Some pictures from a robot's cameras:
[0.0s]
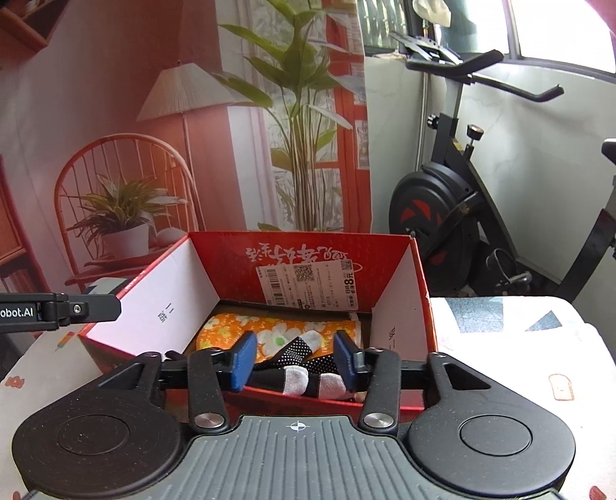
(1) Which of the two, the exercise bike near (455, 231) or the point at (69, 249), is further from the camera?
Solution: the exercise bike near (455, 231)
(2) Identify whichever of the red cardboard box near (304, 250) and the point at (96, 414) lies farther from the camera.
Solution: the red cardboard box near (304, 250)
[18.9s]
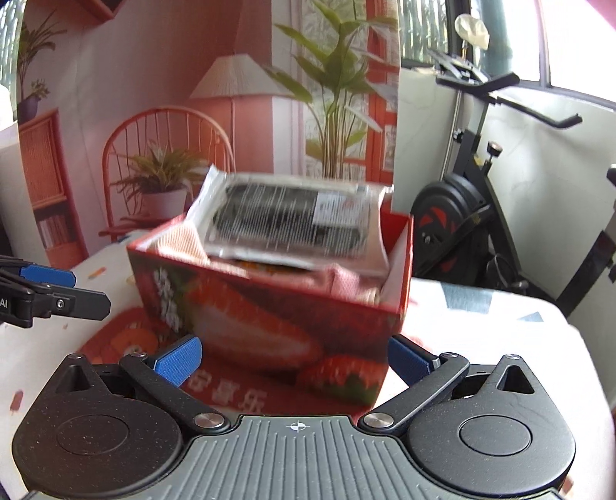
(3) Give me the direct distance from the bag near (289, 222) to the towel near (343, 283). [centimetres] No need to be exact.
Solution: 12 centimetres
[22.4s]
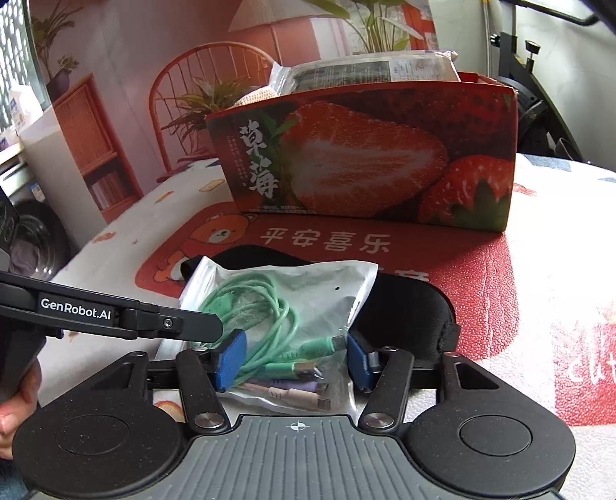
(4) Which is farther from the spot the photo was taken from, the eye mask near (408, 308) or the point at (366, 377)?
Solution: the eye mask near (408, 308)
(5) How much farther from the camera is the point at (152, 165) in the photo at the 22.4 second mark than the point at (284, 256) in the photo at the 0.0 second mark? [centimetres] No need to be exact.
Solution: 42 centimetres
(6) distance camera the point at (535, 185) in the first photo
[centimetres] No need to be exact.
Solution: 70 centimetres
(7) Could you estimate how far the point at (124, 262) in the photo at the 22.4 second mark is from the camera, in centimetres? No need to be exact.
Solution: 35 centimetres
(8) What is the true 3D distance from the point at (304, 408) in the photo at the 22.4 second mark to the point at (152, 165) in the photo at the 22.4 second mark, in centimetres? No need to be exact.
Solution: 90 centimetres
